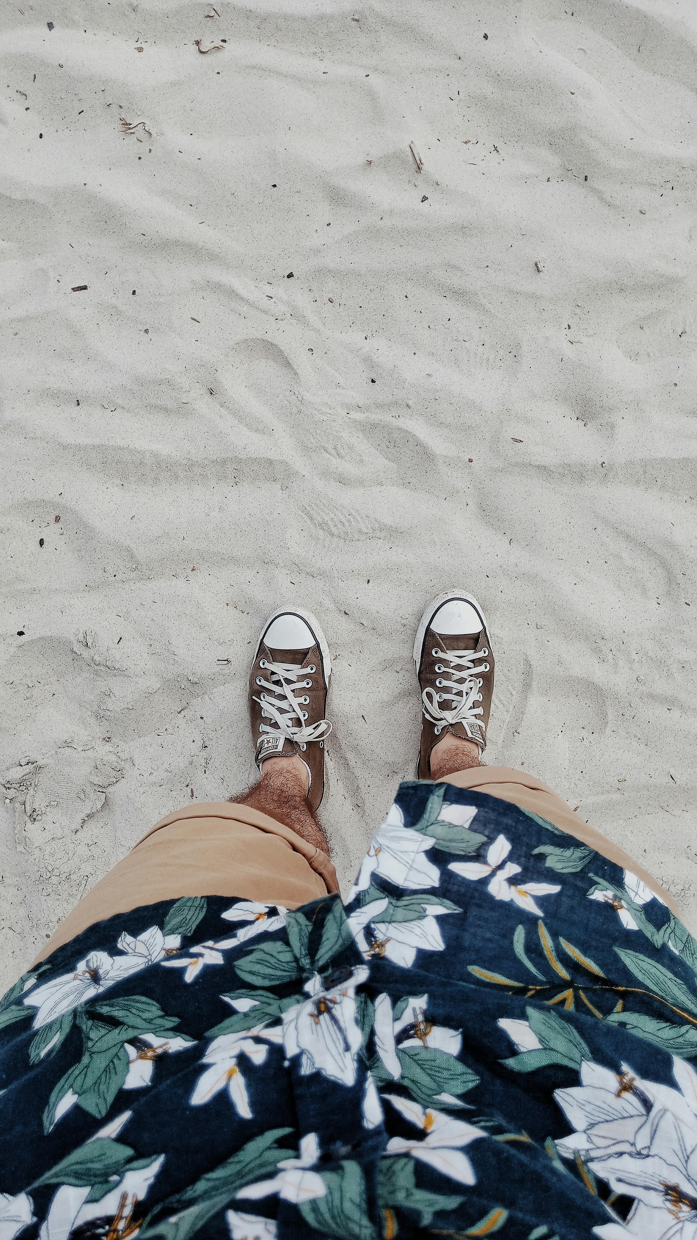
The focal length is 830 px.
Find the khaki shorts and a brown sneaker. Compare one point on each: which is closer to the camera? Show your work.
Khaki shorts: pixel (283, 856), depth: about 81.0 cm
Brown sneaker: pixel (291, 694), depth: about 108.8 cm
Depths: 81.0 < 108.8
Closer: khaki shorts
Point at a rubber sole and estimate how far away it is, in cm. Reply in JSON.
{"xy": [319, 642], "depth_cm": 109.6}
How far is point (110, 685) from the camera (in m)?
1.08
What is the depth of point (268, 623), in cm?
109.7
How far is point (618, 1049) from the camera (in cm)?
61.0
